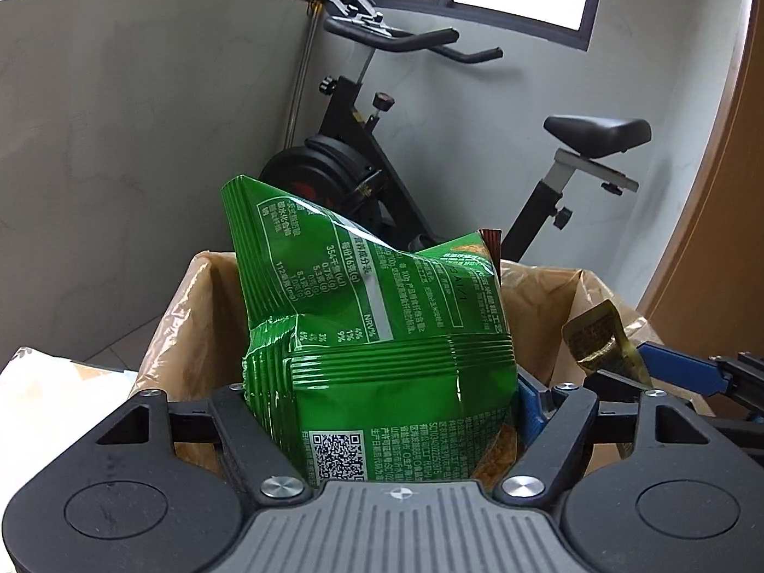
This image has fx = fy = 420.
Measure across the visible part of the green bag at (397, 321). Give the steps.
Physical span ≈ 7.3 cm
Endpoints: (250, 339), (501, 309)
Span in the image = √((501 − 250)² + (339 − 309)²) = 253 px
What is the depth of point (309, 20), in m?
1.181
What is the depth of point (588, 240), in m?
1.130
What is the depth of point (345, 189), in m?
1.045
